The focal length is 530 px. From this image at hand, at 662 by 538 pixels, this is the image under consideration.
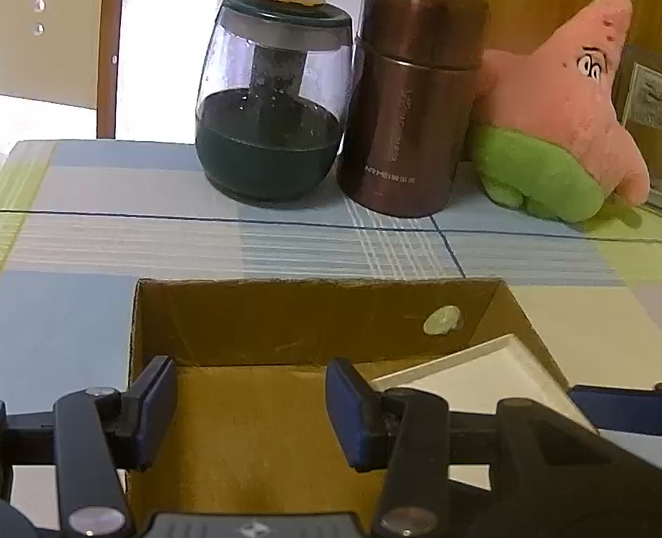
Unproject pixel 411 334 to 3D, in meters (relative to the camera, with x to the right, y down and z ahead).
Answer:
(0.049, 0.039, 0.320)

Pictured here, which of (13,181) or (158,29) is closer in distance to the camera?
(13,181)

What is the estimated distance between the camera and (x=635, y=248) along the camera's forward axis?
0.502 meters

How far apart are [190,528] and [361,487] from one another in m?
0.213

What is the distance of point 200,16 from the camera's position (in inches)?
46.47

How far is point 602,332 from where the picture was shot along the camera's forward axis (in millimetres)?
389

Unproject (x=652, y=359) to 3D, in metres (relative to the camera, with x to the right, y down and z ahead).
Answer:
(0.262, 0.075, 0.372)

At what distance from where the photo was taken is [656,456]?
298 mm

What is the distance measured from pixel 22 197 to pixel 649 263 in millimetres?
597

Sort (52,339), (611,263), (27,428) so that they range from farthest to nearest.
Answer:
(611,263) → (52,339) → (27,428)

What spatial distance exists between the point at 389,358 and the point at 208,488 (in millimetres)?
138

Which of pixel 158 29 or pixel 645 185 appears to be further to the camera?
pixel 158 29

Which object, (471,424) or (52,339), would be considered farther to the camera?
(52,339)

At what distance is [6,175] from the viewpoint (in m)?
0.404

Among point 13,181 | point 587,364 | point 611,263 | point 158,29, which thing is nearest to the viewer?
point 587,364

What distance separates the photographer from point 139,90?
4.078 feet

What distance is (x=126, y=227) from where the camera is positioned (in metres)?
0.382

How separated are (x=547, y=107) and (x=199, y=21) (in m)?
1.014

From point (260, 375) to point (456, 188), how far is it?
314mm

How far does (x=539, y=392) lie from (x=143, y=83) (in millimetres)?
1269

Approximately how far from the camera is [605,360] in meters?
0.364

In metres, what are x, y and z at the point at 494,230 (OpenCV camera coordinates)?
(0.151, -0.034, 0.477)

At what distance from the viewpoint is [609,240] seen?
0.503 meters
